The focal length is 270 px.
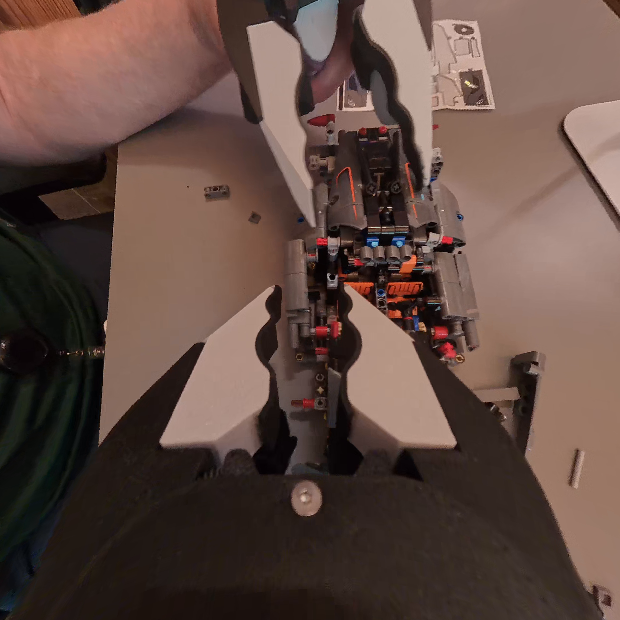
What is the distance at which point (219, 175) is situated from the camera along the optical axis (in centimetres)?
26.8

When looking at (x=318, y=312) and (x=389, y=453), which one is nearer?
(x=389, y=453)

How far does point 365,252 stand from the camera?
16.6 cm

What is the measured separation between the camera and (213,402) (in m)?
0.071

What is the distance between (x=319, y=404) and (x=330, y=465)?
1.43 inches

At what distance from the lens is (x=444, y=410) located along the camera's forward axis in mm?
70

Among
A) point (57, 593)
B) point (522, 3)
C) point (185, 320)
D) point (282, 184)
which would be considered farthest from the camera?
point (522, 3)

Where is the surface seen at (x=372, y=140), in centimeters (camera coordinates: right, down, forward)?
(4.7, -12.6, 20.3)

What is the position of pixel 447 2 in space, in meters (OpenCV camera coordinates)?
(0.171, -0.384, 0.341)

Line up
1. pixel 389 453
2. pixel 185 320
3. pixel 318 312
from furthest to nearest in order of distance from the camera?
pixel 185 320 > pixel 318 312 > pixel 389 453

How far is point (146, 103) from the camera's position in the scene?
0.849ft

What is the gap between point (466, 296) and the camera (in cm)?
17.4

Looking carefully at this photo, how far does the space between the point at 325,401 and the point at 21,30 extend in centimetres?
40.6

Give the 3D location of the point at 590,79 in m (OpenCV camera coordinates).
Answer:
(0.294, -0.241, 0.285)

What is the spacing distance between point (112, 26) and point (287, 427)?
0.350 m

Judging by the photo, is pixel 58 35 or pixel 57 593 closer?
pixel 57 593

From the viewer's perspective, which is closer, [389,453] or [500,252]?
[389,453]

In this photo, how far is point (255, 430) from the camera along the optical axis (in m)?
0.069

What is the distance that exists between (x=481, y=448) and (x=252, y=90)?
186 millimetres

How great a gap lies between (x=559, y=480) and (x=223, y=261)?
0.942 feet

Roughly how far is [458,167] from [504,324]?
0.156m

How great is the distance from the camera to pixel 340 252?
7.40 inches

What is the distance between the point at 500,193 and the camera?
245 mm
